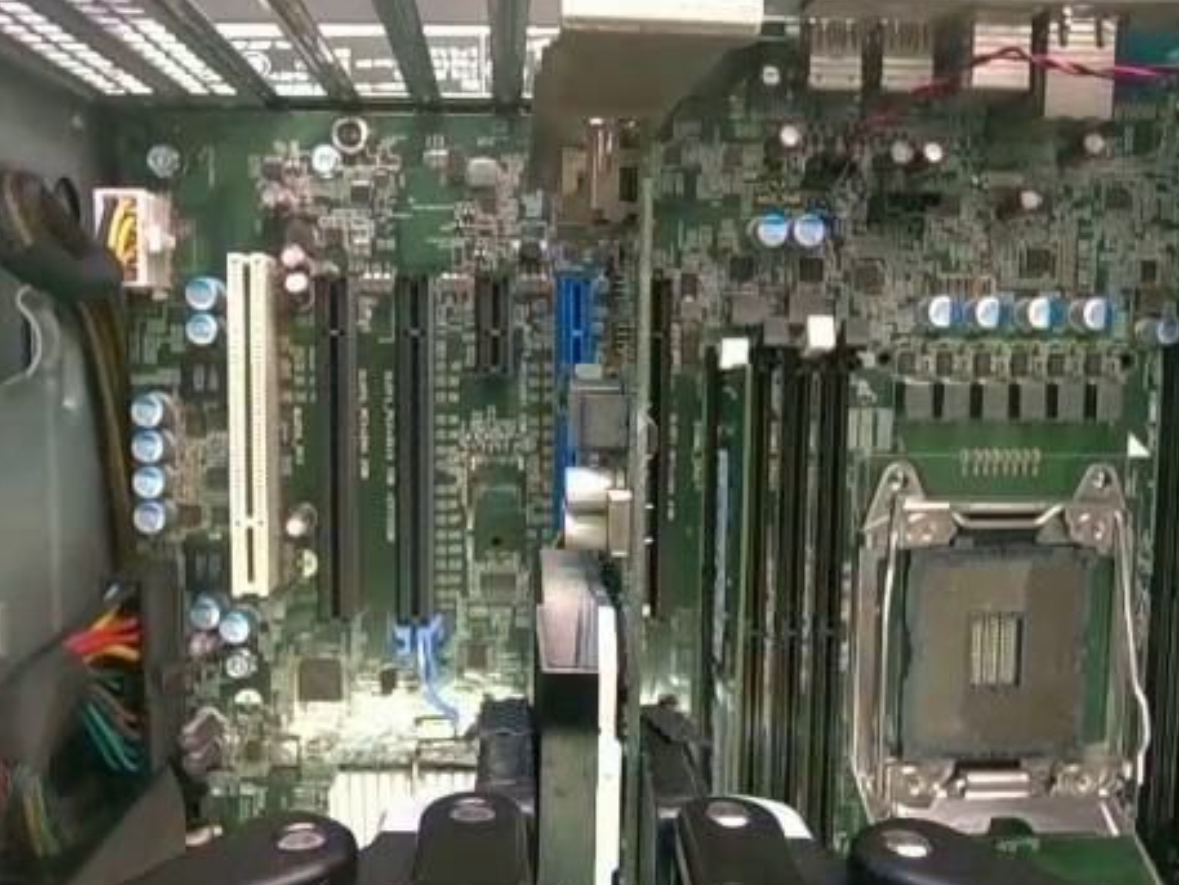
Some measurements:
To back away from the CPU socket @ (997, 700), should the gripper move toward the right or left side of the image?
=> Left.
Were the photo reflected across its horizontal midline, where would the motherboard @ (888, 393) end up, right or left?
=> Right.
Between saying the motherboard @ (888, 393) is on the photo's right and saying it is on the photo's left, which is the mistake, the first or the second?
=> The second.
